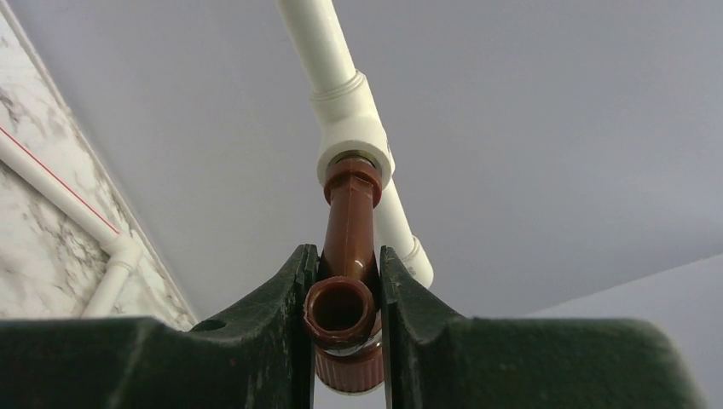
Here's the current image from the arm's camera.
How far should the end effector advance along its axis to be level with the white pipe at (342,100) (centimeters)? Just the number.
8
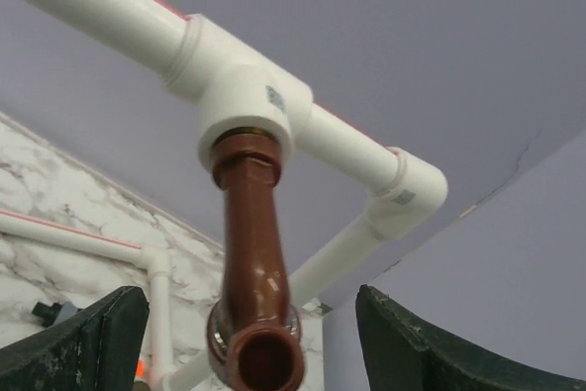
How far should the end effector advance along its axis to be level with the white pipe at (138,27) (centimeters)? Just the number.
8
